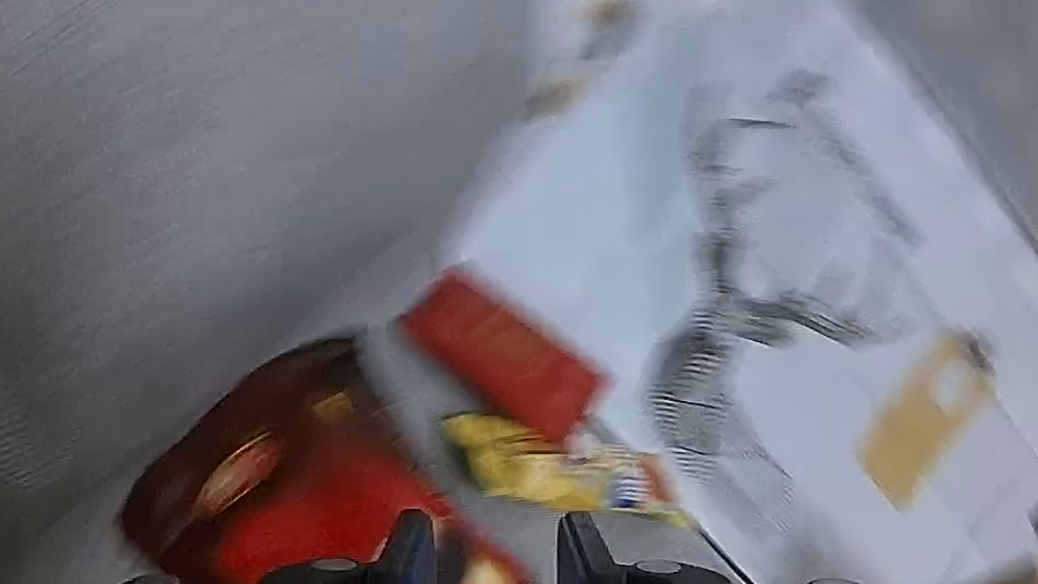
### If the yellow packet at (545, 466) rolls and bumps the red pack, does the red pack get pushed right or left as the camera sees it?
left

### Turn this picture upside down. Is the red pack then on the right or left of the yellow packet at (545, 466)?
right

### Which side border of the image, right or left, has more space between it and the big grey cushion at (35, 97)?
right

